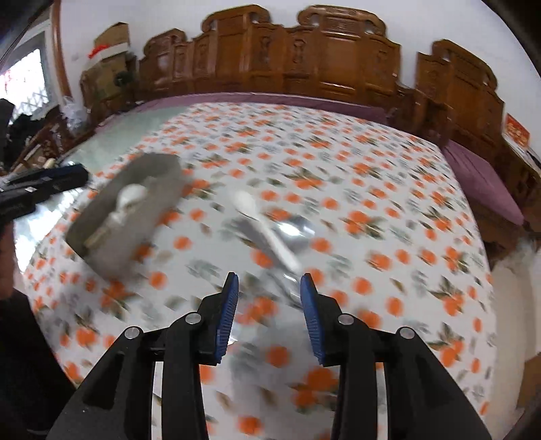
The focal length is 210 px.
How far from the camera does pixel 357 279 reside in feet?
0.687

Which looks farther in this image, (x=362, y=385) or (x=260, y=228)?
(x=260, y=228)

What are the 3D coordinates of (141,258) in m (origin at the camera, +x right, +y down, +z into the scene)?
(-0.167, 0.039, 0.233)

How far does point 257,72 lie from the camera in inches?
41.16

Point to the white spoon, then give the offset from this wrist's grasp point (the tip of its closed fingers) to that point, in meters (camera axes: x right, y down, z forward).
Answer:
(250,206), offset (-0.026, -0.066, 0.154)

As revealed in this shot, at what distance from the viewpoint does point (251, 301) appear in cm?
19.9

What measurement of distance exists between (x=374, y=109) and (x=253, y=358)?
1.202 meters

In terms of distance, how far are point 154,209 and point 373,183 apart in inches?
13.41

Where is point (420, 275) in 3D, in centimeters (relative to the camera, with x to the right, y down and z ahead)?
(18.7, 5.8, 20.4)

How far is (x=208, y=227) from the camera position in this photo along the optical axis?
0.263 metres

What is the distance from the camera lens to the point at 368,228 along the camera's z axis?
0.255 metres

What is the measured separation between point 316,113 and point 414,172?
327 millimetres

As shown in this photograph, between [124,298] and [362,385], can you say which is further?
[124,298]

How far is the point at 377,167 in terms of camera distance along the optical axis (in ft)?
1.146

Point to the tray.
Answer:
[149, 162]

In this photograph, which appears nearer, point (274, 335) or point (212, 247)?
point (274, 335)

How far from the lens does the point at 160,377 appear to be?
0.469 ft

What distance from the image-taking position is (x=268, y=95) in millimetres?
1029

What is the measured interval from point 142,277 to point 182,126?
47.3 centimetres
